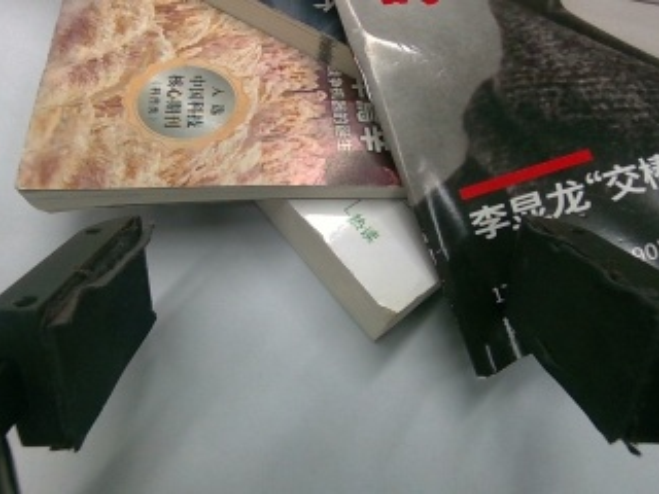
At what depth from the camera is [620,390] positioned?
0.07m

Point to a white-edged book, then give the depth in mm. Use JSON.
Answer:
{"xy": [359, 264], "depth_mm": 101}

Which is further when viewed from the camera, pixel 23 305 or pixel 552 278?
pixel 552 278

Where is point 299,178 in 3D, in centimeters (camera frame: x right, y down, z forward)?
(-0.7, -1.6, 10.2)

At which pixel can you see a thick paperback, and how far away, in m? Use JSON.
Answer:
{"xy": [204, 97], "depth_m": 0.109}

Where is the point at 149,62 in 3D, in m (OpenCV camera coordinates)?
(-0.047, -0.048, 0.112)

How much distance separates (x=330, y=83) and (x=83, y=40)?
0.218ft

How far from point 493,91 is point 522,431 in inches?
3.18

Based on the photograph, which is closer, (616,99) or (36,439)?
(36,439)

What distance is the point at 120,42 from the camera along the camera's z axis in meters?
0.11

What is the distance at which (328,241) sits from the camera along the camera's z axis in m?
0.10

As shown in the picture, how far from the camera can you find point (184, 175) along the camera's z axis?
0.324 ft

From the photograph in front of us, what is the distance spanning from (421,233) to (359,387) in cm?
3.9

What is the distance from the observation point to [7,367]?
0.194 ft

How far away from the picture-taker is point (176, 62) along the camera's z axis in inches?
4.47

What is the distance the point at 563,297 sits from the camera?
8.0 centimetres

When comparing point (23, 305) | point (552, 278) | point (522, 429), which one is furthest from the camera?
point (522, 429)

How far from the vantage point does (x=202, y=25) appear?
12.1 centimetres
